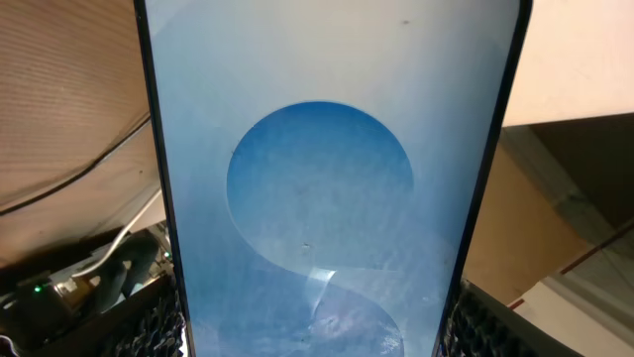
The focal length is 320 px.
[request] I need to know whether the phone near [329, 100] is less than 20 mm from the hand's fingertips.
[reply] No
